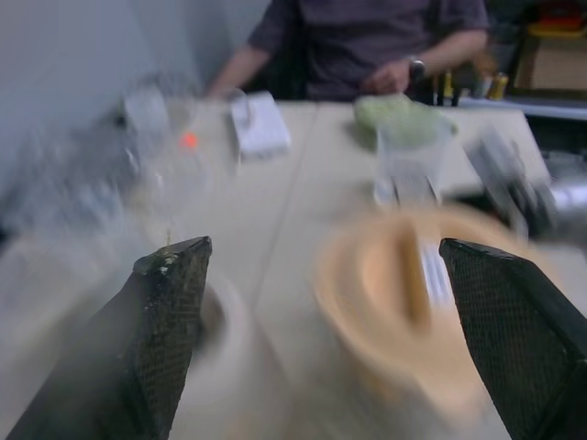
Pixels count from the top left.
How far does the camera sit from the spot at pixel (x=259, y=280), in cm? Depth: 43.3 cm.
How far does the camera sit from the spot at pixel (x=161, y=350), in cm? Depth: 6.7 cm.
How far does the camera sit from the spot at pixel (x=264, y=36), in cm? Depth: 100.6 cm.
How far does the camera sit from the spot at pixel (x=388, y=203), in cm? Depth: 50.5 cm.
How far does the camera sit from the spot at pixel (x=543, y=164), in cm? Depth: 55.5 cm.
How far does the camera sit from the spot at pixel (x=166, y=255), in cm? Depth: 8.1 cm.
